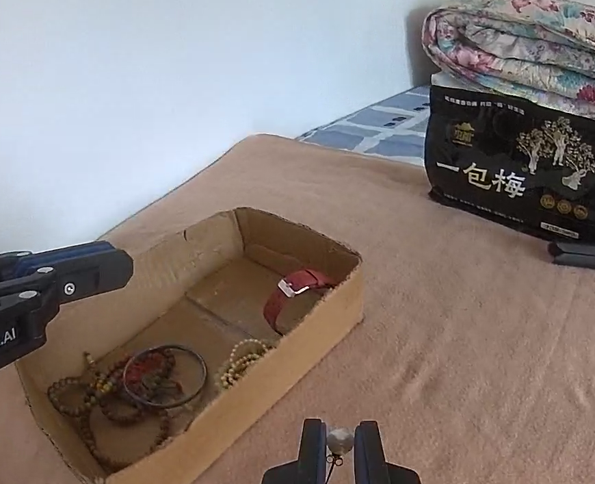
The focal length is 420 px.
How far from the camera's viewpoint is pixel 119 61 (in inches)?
20.39

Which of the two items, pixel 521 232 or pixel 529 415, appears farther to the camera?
pixel 521 232

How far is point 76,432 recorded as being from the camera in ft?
0.91

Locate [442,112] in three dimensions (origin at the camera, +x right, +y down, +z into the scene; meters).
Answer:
(0.168, -0.160, 0.469)

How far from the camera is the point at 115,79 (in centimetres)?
52.2

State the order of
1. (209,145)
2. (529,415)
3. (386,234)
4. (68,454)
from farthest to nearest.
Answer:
(209,145)
(386,234)
(529,415)
(68,454)

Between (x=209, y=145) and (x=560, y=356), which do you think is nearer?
(x=560, y=356)

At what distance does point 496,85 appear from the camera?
0.99 metres

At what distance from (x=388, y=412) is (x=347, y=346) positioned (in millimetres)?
74

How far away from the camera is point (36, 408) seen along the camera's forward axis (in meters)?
0.24

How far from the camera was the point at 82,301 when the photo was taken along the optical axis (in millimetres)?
331

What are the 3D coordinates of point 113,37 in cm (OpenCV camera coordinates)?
(-25.5, -29.2, 49.7)

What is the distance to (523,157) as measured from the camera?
1.376 feet

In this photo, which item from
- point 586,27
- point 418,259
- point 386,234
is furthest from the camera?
point 586,27

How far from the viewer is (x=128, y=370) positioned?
315mm

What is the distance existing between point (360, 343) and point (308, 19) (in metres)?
0.69

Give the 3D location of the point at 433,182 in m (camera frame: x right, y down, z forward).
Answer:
(0.172, -0.080, 0.518)

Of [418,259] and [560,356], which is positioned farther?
[418,259]

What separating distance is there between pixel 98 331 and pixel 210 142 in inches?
16.65

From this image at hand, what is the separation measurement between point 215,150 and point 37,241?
326mm

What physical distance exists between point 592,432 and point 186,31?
0.70 meters

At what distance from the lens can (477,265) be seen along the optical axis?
405mm

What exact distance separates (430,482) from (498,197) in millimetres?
348
